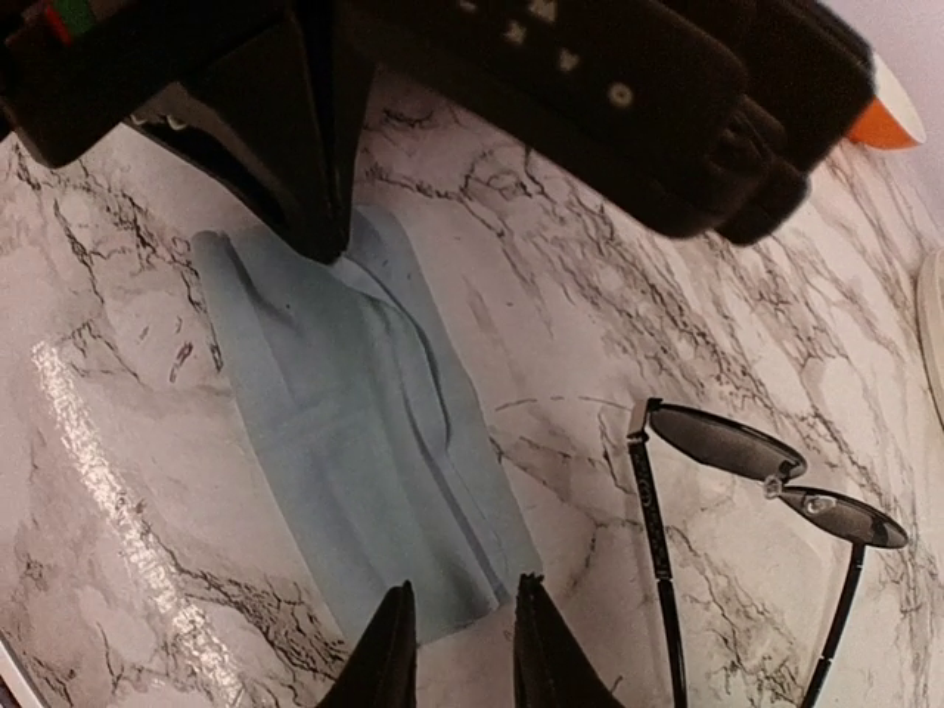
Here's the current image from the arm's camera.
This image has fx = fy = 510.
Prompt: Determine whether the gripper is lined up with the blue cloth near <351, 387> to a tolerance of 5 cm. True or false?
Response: true

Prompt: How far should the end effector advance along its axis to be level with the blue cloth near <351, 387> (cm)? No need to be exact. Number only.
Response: 7

